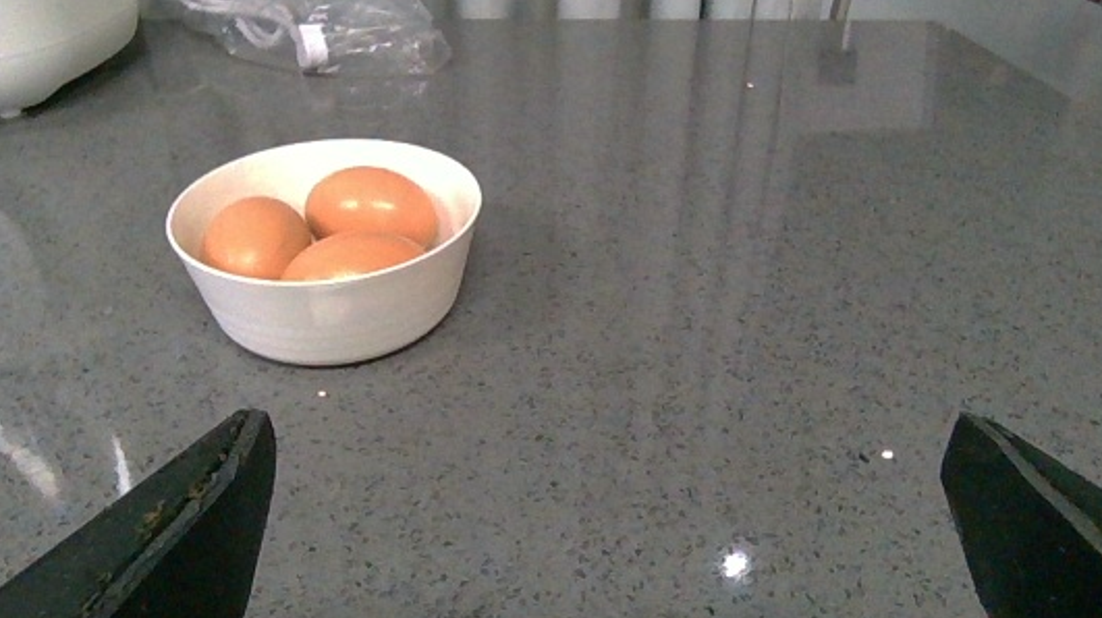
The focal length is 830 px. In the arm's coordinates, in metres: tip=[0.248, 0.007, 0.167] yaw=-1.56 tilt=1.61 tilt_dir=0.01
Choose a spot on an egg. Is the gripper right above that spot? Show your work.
Egg: at (258, 233)
Going straight down, the gripper lands: below the image
Gap right in the image ≈ -0.112 m
Gap up in the image ≈ 0.204 m
Image right, in the arm's axes = (cos(yaw), sin(yaw)) = (cos(-1.56), sin(-1.56)) = (0.011, -1.000)
Image up, in the arm's axes = (-sin(yaw), cos(yaw)) = (1.000, 0.011)
Move = gap right · image right + gap up · image up = -0.112 · (0.011, -1.000) + 0.204 · (1.000, 0.011) = (0.203, 0.114) m
New position = tip + move = (0.248, 0.007) + (0.203, 0.114) = (0.451, 0.121) m
Length of the move = √(0.203² + 0.114²) = 0.233 m
Lined up (within 0.02 m)? 0.233 ≥ 0.02, so no
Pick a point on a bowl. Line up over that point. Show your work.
Bowl: at (316, 324)
Going straight down, the gripper lands: below the image
Gap right in the image ≈ -0.083 m
Gap up in the image ≈ 0.166 m
Image right, in the arm's axes = (cos(yaw), sin(yaw)) = (cos(-1.56), sin(-1.56)) = (0.011, -1.000)
Image up, in the arm's axes = (-sin(yaw), cos(yaw)) = (1.000, 0.011)
Move = gap right · image right + gap up · image up = -0.083 · (0.011, -1.000) + 0.166 · (1.000, 0.011) = (0.165, 0.085) m
New position = tip + move = (0.248, 0.007) + (0.165, 0.085) = (0.413, 0.092) m
Length of the move = √(0.165² + 0.085²) = 0.186 m
Lined up before the move (within 0.02 m)? 0.186 ≥ 0.02, so no
